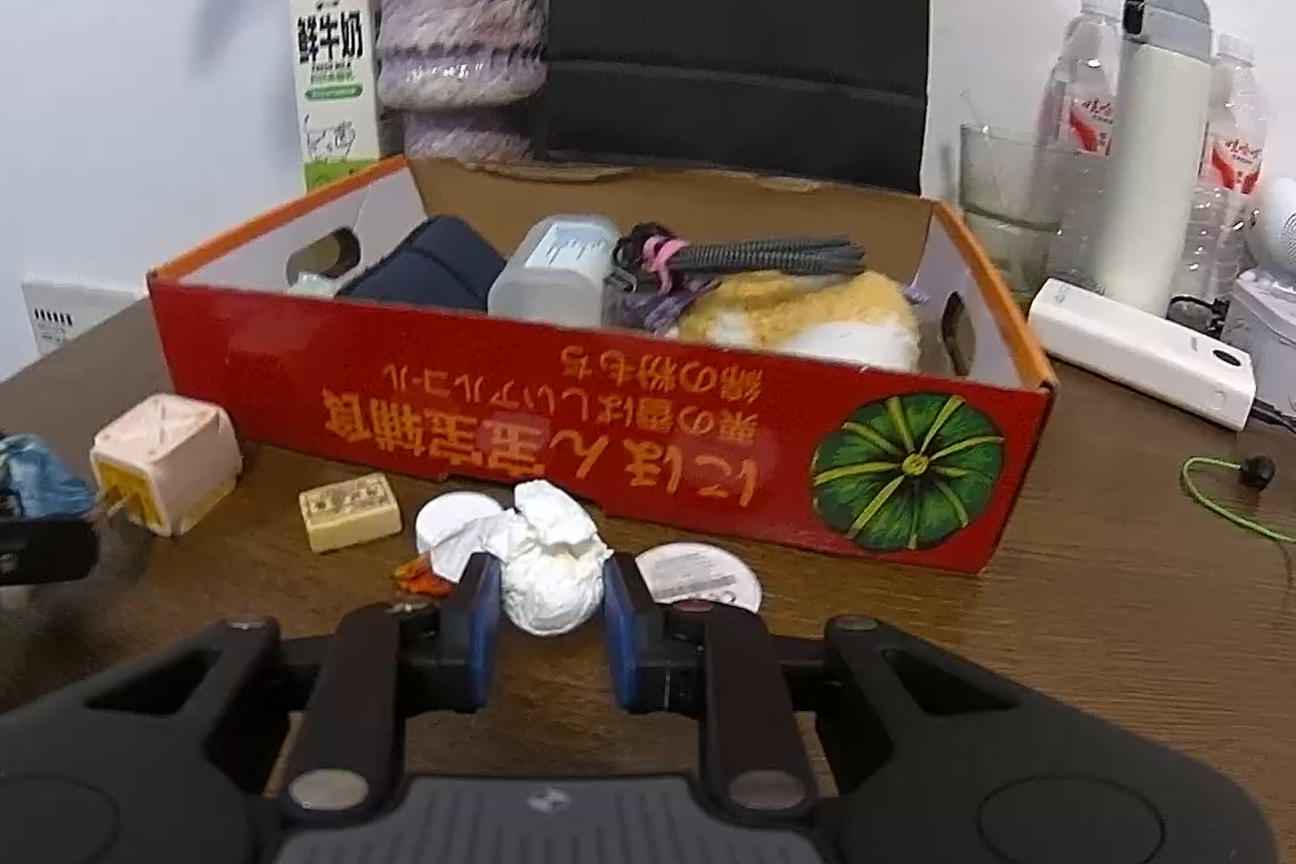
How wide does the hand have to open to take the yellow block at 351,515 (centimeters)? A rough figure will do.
About 3 cm
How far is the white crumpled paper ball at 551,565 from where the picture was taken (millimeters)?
About 143 mm
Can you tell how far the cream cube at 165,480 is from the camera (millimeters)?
About 229 mm
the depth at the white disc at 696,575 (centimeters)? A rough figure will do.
About 21 cm
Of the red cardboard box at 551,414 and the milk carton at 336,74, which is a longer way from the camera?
The milk carton
